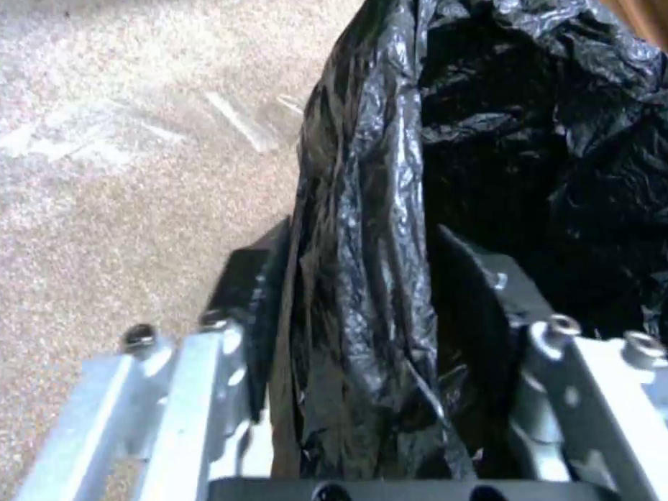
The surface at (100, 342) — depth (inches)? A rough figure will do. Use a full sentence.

In this image, the depth of the surface at (100, 342) is roughly 11 inches.

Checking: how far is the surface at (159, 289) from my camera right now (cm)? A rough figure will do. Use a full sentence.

The camera is separated from the surface at (159, 289) by 32 centimeters.

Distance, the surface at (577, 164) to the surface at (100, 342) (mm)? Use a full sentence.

The actual distance between the surface at (577, 164) and the surface at (100, 342) is close to 354 millimeters.

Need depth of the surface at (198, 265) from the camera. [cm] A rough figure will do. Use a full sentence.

Looking through the camera, the surface at (198, 265) is about 34 centimeters away.

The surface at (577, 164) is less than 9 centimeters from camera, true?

No.

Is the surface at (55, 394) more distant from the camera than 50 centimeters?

No.

